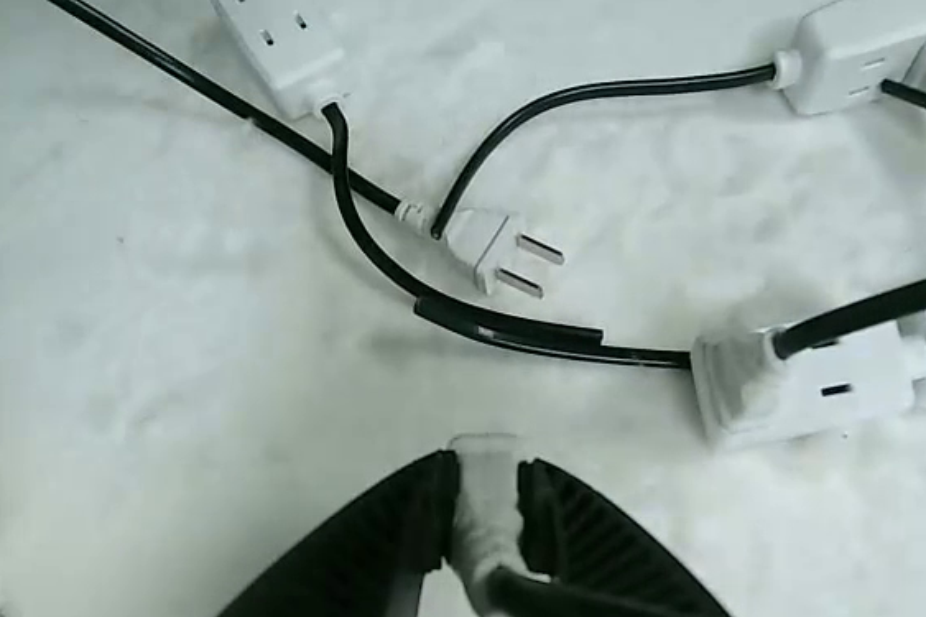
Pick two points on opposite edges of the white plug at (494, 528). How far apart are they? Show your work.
True size ≈ 1.2 cm
Edges: (452, 529), (520, 528)
Size in the image = √((520 − 452)² + (529 − 528)²) = 68 px
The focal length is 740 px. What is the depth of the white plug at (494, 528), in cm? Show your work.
Depth = focal length × true size ÷ size in the image = 740 × 1.2 ÷ 68 = 13.1 cm
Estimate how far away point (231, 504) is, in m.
0.200
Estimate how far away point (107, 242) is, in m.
0.233
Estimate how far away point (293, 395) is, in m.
0.211
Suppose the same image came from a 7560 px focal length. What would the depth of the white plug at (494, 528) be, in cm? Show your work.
Depth = focal length × true size ÷ size in the image = 7560 × 1.2 ÷ 68 = 133.4 cm
